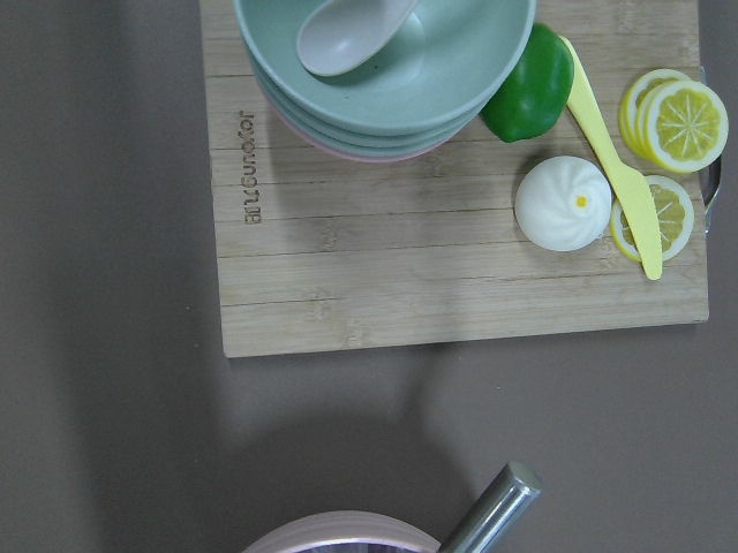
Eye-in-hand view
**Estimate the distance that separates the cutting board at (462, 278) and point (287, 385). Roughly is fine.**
It comes to 0.14 metres.

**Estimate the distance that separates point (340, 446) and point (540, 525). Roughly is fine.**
It comes to 0.15 metres.

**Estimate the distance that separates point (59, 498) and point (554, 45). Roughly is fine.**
It comes to 0.42 metres.

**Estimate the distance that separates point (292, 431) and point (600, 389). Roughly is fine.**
It comes to 0.22 metres.

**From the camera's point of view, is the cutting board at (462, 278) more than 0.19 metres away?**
Yes.

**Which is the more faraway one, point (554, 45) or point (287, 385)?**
Point (287, 385) is further.

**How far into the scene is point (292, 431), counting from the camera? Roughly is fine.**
It's 0.36 metres away.

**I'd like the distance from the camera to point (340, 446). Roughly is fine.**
About 0.36 metres.

